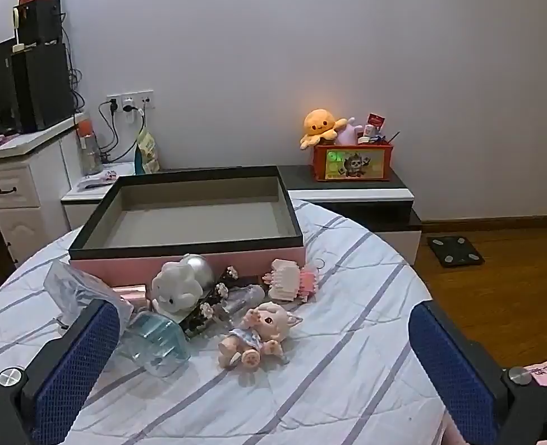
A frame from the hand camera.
> between the point at (28, 309) and the point at (515, 256) which is further from camera
point at (515, 256)
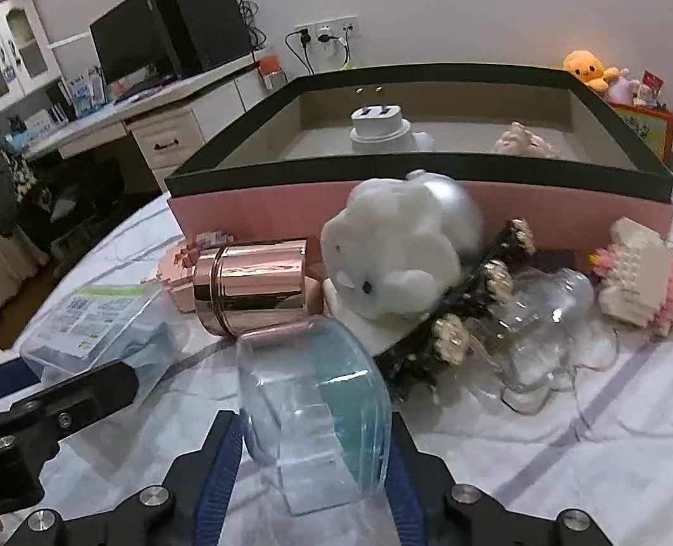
> between the point at (21, 303) and the point at (132, 414) which is further from camera
point at (21, 303)
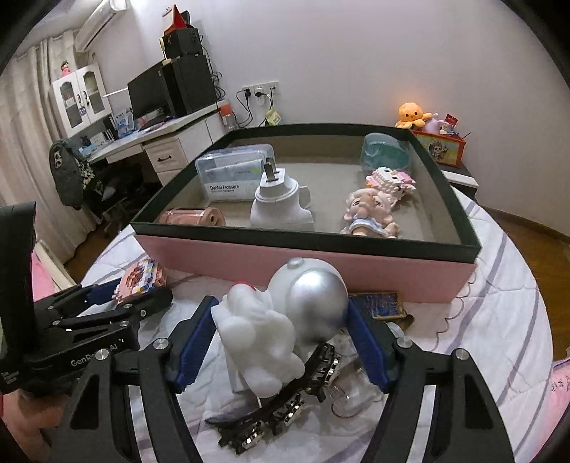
> between the point at (252, 288) and the point at (122, 102) which is further from camera
point at (122, 102)
